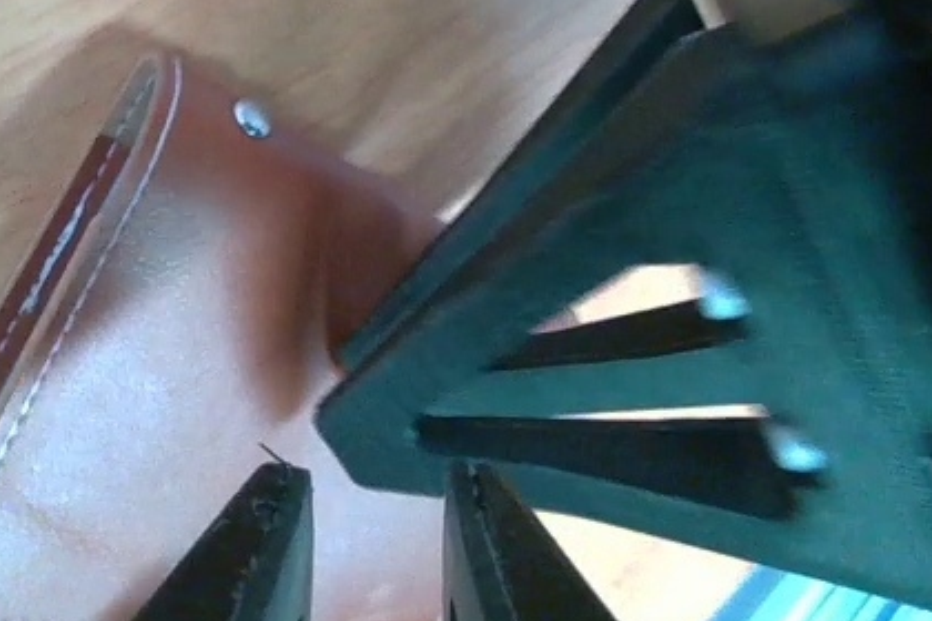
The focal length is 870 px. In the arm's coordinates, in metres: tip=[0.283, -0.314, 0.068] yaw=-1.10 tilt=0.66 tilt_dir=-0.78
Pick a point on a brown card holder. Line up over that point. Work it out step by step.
Brown card holder: at (194, 280)
Going straight down, the gripper lands at: (203, 362)
Gap right in the image ≈ -0.001 m
Gap up in the image ≈ 0.014 m
Image right, in the arm's axes = (cos(yaw), sin(yaw)) = (cos(-1.10), sin(-1.10)) = (0.454, -0.891)
Image up, in the arm's axes = (-sin(yaw), cos(yaw)) = (0.891, 0.454)
Move = gap right · image right + gap up · image up = -0.001 · (0.454, -0.891) + 0.014 · (0.891, 0.454) = (0.012, 0.007) m
Target = tip + move = (0.283, -0.314) + (0.012, 0.007) = (0.295, -0.307) m
Length of the move = √(0.012² + 0.007²) = 0.014 m
Lined up before the move (within 0.02 m)? 0.014 < 0.02, so yes
